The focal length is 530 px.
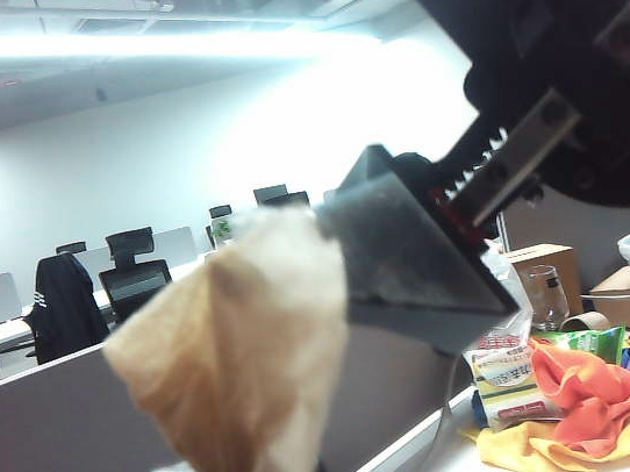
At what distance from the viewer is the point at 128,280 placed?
3.159 metres

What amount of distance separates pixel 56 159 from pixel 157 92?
44.48 inches

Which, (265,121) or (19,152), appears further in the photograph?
(265,121)

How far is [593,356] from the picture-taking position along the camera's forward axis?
0.826 metres

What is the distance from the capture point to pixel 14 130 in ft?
15.550

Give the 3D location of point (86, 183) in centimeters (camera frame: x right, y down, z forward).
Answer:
(-207.7, -48.1, 485.5)

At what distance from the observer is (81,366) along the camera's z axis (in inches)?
22.34

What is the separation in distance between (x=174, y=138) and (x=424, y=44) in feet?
8.557

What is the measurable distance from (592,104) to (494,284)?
0.048 meters

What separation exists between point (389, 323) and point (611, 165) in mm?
67

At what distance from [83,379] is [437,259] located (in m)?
0.539

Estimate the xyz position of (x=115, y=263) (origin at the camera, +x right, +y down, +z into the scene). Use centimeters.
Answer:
(-121.6, 16.7, 324.8)

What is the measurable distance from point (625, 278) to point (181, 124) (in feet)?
15.253

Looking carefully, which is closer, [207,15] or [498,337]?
[498,337]

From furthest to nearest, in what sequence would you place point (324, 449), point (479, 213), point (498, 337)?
point (498, 337) > point (324, 449) > point (479, 213)

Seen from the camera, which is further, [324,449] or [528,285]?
[528,285]

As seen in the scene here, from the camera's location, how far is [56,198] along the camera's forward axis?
187.22 inches

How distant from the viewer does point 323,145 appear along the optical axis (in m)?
5.440

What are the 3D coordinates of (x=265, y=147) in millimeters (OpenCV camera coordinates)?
(-503, -907, 5381)

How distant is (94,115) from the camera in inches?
196.11

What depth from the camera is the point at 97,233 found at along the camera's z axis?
4825mm

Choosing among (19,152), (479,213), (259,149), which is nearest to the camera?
(479,213)

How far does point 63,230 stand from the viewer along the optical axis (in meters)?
4.723
